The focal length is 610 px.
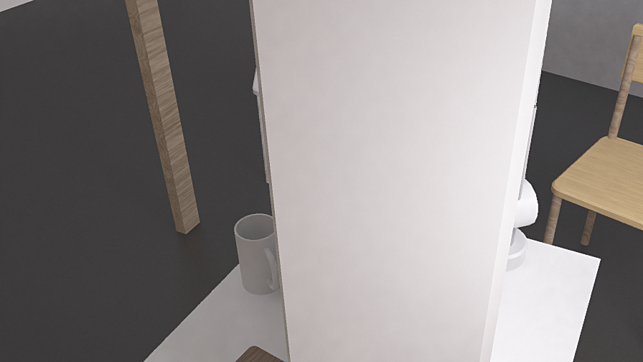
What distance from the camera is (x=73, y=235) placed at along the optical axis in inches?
97.33

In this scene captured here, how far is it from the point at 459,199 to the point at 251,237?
50.3cm

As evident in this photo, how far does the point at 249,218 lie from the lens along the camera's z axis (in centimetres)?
97.8

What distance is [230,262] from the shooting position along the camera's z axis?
7.536ft

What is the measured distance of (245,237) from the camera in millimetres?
989

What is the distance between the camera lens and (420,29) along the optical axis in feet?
1.55

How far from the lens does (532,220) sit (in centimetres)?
97.3

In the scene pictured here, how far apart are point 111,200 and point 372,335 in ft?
7.33

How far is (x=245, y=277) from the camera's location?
97.6 centimetres

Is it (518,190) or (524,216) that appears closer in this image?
(518,190)

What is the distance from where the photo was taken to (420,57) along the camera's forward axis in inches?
19.17

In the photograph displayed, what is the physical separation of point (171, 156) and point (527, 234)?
55.05 inches

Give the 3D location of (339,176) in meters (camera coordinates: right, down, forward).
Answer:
(0.017, -0.004, 0.551)

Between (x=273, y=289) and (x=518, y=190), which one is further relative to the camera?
(x=273, y=289)

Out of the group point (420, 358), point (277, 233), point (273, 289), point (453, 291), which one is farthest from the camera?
point (273, 289)

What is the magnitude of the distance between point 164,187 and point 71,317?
79.9 cm

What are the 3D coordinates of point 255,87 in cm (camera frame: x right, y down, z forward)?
(-27.1, -38.6, 250.0)
